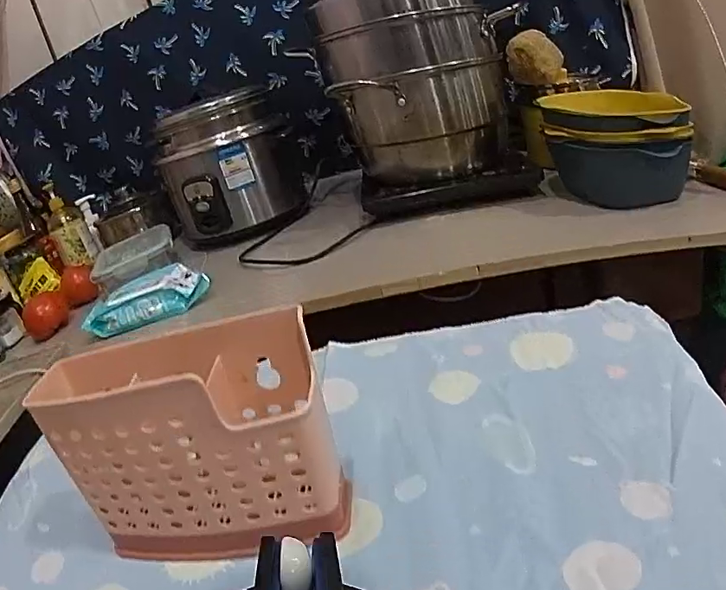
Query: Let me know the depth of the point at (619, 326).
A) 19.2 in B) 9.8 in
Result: A
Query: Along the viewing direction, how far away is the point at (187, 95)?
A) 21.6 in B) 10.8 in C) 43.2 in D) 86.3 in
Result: C
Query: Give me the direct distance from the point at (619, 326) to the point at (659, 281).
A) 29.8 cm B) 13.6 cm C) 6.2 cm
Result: A
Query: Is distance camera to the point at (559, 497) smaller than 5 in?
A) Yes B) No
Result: B
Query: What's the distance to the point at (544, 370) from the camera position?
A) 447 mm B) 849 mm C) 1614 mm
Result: A
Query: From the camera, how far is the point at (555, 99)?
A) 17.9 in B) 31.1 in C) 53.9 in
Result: B
